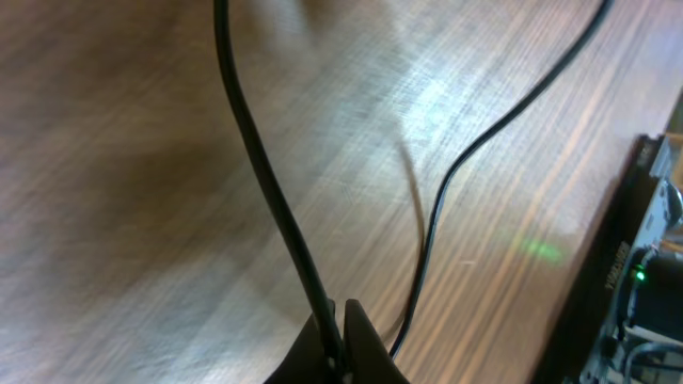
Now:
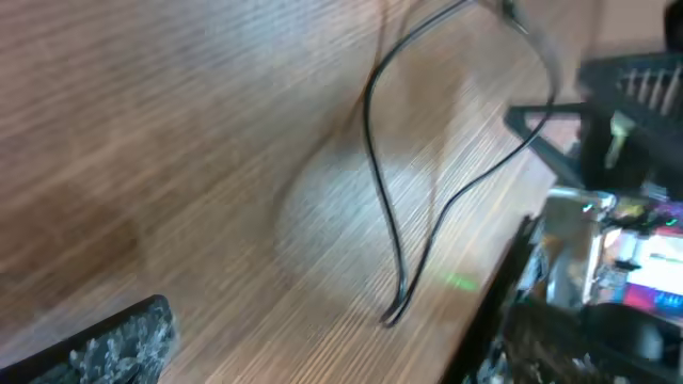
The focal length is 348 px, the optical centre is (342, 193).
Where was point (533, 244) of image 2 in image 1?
[657, 177]
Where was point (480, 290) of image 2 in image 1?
[572, 259]
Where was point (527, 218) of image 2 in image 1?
[644, 138]
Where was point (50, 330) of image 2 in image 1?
out of view
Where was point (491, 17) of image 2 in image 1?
out of view
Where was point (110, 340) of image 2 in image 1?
on the gripper
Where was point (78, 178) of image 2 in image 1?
out of view
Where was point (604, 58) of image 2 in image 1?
out of view
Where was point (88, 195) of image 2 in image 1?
out of view
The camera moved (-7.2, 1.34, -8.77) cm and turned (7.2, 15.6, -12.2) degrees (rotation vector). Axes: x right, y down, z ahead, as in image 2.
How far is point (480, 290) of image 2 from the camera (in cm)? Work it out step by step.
Match in image 1: (572, 259)
Lens distortion: small
Without the rotation = (572, 259) rotated by (-7.2, -15.6, 12.2) degrees = (439, 329)
Parallax in x = 439 - 480 = -41 px
Pixels from centre = 439 - 342 = 97 px
Depth = (focal length * move right - pixels from centre * move ahead) / parallax = (348 * (-7.2) - 97 * (-8.77)) / (-41) = (-2505.6 - (-850.69)) / (-41) = -1654.91 / (-41) = 40.4 cm
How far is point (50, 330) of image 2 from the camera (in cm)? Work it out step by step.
Match in image 1: out of view, so can't triangulate
Estimated depth: about 9.4 cm
